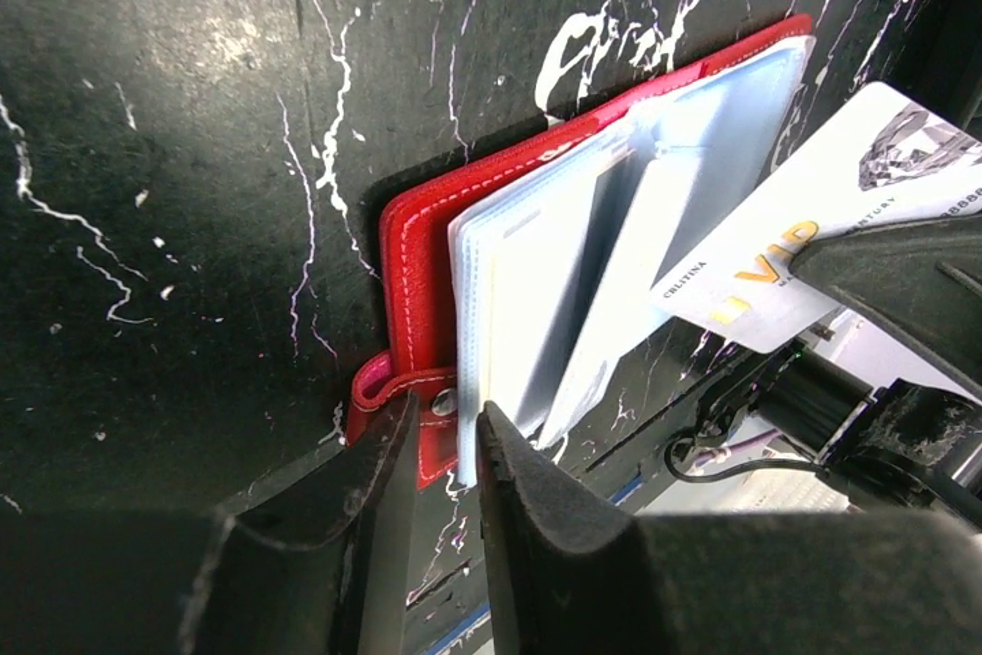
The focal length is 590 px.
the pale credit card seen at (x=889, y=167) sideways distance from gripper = right: 11.6 centimetres
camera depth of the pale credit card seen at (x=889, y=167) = 15.1 centimetres
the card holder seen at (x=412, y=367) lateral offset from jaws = left: 0.7 centimetres
